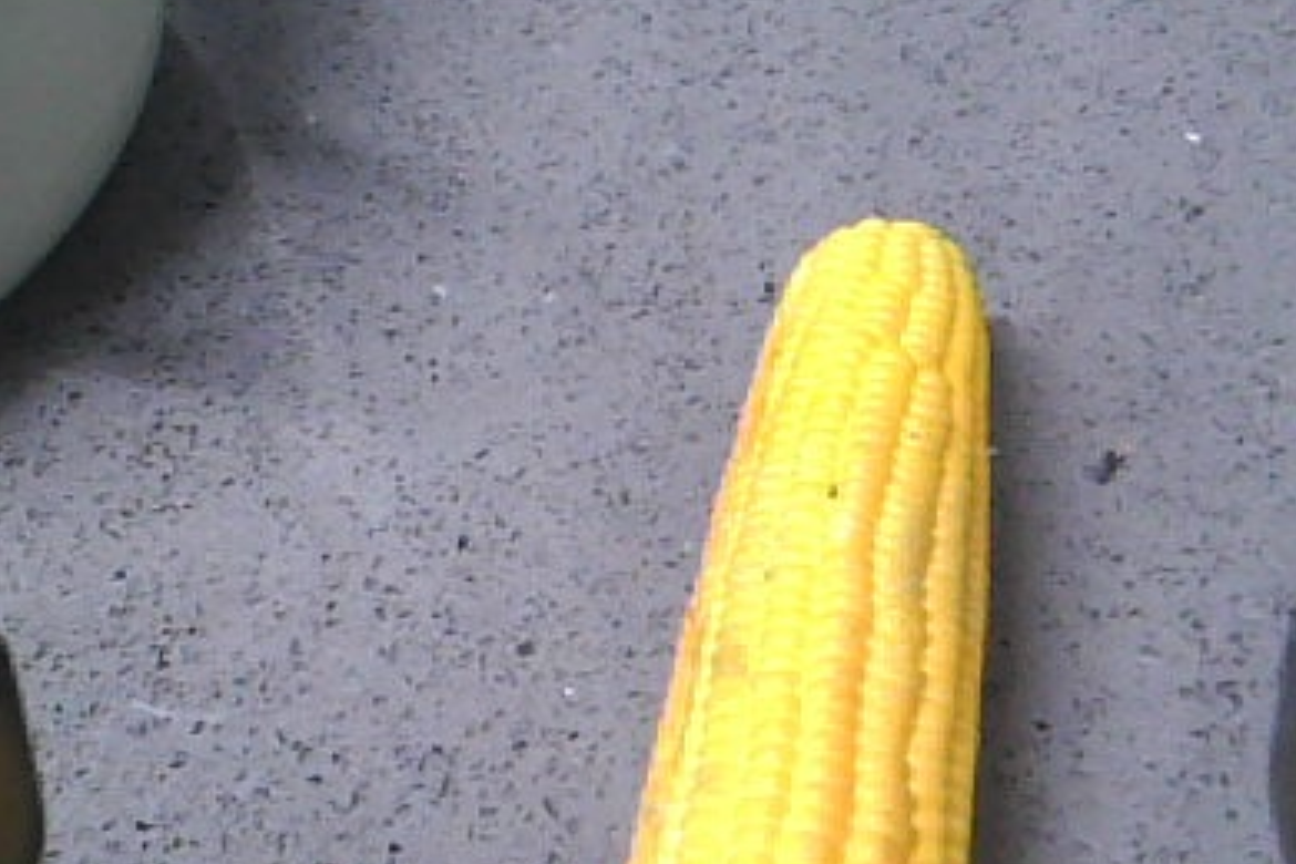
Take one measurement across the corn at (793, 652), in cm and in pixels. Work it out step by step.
True size ≈ 4.8 cm
Opposite edges: (681, 638), (985, 678)
Size in pixels = √((985 − 681)² + (678 − 638)²) = 307 px
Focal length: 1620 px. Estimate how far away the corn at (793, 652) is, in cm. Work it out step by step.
Distance from the camera = focal length × true size ÷ size in pixels = 1620 × 4.8 ÷ 307 = 25.3 cm
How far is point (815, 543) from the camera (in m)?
0.261
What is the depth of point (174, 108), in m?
0.408
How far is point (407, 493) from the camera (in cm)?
32.9
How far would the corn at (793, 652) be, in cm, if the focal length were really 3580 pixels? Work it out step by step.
Distance from the camera = focal length × true size ÷ size in pixels = 3580 × 4.8 ÷ 307 = 56.0 cm
